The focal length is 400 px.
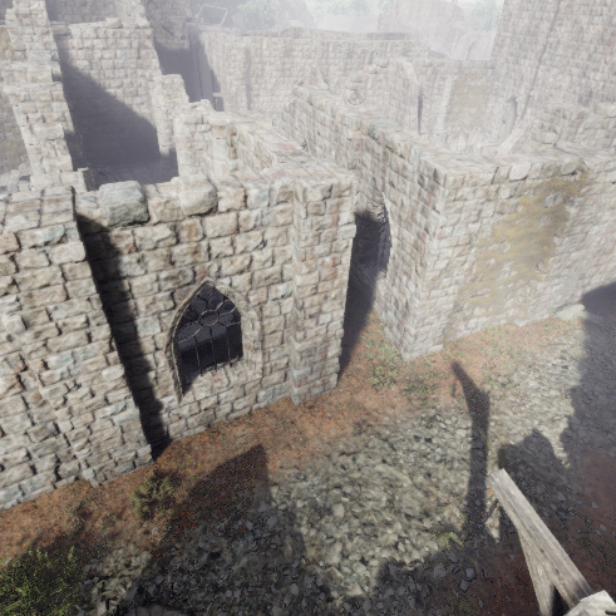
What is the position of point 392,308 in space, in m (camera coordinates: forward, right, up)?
(12.65, 2.67, 0.05)

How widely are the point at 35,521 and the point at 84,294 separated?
5.57 meters

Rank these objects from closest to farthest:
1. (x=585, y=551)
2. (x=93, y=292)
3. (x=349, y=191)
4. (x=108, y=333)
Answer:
(x=93, y=292), (x=108, y=333), (x=349, y=191), (x=585, y=551)

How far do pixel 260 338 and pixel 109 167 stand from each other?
1875cm

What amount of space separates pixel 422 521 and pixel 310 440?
308 centimetres

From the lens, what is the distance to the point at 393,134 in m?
11.1

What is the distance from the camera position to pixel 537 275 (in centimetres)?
1270

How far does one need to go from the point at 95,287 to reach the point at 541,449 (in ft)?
35.2

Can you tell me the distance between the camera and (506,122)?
30.3 metres

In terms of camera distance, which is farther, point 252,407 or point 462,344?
point 462,344

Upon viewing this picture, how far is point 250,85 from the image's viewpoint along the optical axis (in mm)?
26982

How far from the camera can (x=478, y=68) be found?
93.6 feet

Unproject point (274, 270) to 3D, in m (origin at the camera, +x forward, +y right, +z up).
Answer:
(8.62, -0.72, 0.84)

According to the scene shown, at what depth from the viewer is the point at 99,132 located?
2272 centimetres

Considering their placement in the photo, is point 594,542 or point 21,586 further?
point 594,542

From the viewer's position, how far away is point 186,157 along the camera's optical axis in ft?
52.5

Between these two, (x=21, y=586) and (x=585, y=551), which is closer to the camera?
(x=21, y=586)

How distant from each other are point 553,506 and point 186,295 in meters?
9.18

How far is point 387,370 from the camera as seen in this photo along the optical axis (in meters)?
12.3

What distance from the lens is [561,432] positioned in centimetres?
1063

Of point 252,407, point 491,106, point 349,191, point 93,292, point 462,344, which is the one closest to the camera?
point 93,292

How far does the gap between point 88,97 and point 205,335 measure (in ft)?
59.7

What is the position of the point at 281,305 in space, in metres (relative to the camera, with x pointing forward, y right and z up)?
(9.34, -0.60, 0.10)
